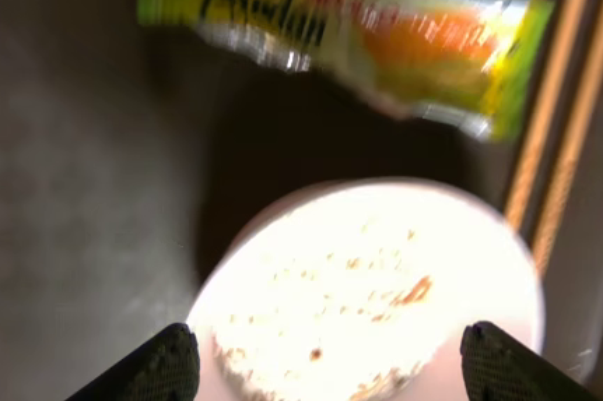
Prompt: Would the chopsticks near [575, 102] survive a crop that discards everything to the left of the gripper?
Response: yes

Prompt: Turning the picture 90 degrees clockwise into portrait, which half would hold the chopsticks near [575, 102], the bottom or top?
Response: bottom

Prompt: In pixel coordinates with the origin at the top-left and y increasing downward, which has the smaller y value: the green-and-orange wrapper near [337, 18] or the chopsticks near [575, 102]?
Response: the green-and-orange wrapper

